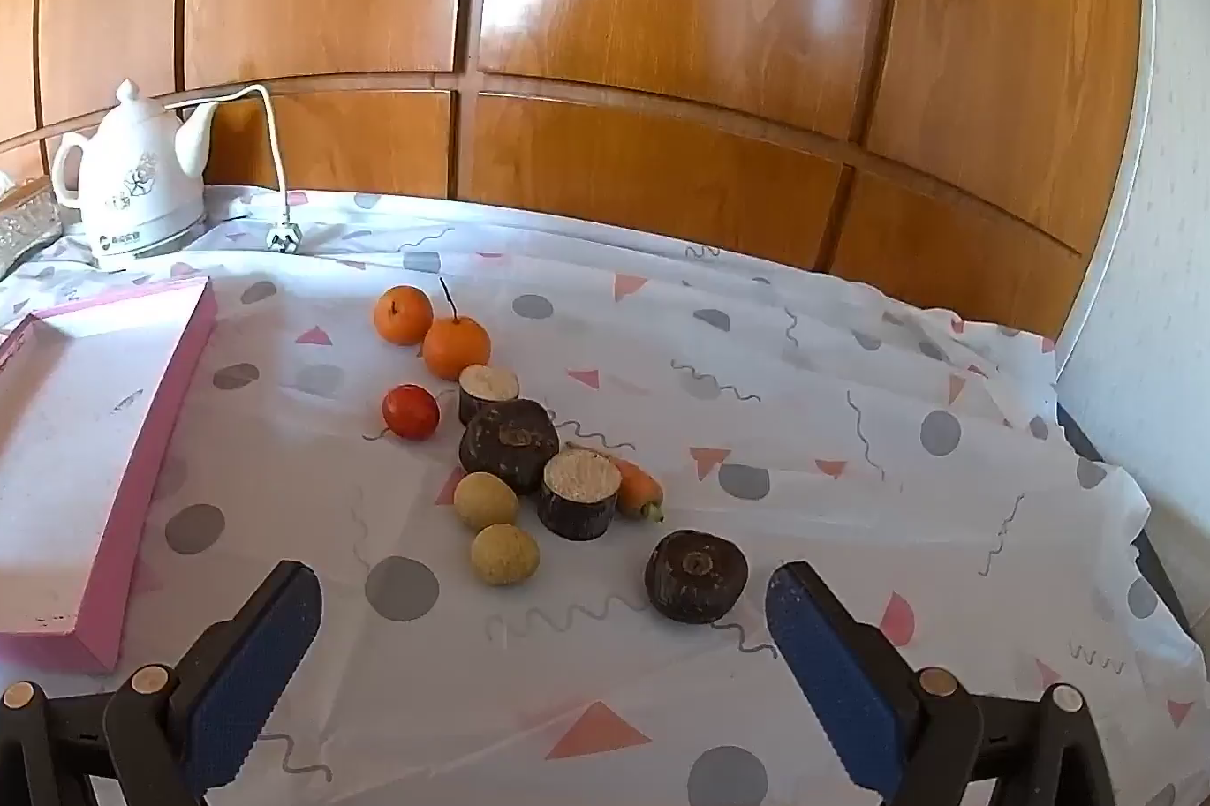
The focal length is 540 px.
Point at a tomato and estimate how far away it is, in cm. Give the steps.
Location: (409, 410)
Endpoints: (381, 412), (439, 412)
Apparent size = 439 - 381 = 58 px
Real size: about 3.0 cm
Distance from the camera = focal length * real size / apparent size = 540 * 3.0 / 58 = 27.9 cm
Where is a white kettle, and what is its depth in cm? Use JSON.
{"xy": [144, 160], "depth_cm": 38.7}
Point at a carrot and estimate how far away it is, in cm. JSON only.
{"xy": [639, 494], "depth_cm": 24.4}
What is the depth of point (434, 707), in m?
0.163
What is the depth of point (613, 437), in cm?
29.9
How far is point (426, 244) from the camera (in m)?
0.467
